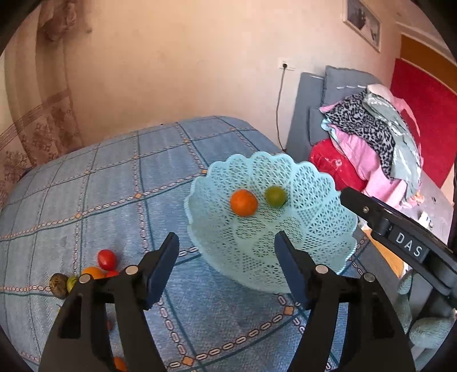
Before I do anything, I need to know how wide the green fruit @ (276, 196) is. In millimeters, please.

37 millimeters

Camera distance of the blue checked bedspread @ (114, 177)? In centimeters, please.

30.0 centimeters

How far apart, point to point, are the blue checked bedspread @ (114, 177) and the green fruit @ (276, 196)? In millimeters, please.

302 millimeters

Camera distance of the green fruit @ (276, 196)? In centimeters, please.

24.9 centimeters

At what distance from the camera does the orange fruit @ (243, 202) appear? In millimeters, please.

229 millimeters

